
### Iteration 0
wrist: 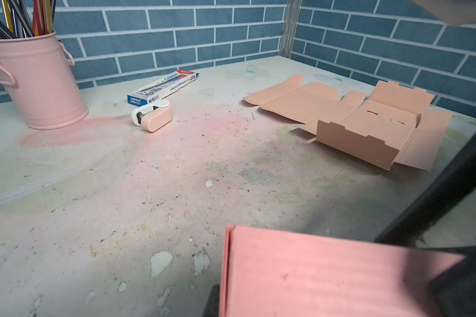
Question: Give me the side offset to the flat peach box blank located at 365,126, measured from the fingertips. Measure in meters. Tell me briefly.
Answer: Just about 0.259m right.

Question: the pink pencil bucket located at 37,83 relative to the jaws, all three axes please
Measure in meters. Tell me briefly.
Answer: It needs 0.268m left, 0.071m up and 0.258m forward.


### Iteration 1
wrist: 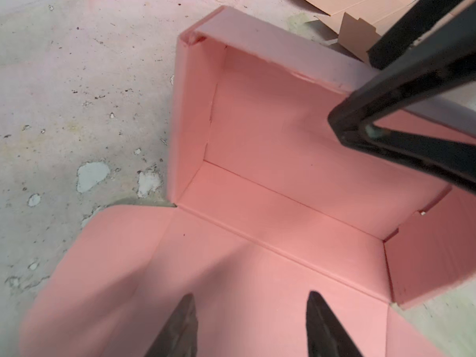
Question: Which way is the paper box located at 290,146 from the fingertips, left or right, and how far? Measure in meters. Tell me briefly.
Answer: For the paper box located at 290,146: 0.027m right.

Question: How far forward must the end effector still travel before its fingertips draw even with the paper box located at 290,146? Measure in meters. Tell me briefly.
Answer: About 0.083m along the axis.

